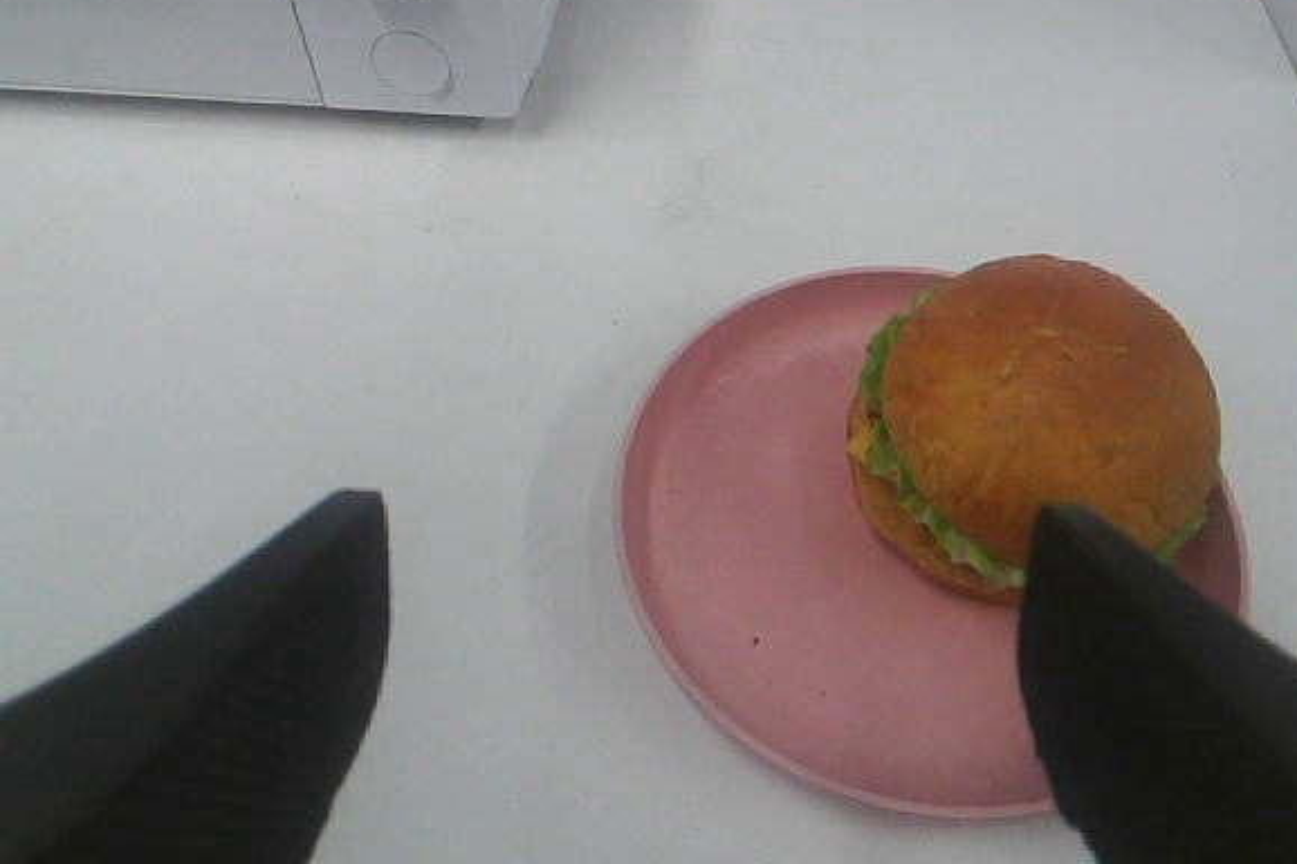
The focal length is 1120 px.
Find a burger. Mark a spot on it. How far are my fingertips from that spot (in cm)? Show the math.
Where the fingertips would meet: at (720, 576), depth ~ 12.0 cm
Burger: at (1044, 405), depth ~ 30.5 cm
Ahead = object depth - fingertip depth = 30.5 - 12.0 = 18.5 cm
Right of the fingertips ~ 8.8 cm
Down from the fingertips ~ 0.1 cm
Distance = sqrt(ahead**2 + right**2 + down**2) = sqrt(18.5**2 + 8.8**2 + 0.1**2) = 20.5 cm
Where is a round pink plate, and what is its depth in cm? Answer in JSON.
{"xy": [719, 573], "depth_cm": 38.0}
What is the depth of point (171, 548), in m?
0.392
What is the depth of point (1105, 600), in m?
0.109
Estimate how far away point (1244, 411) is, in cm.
43.2
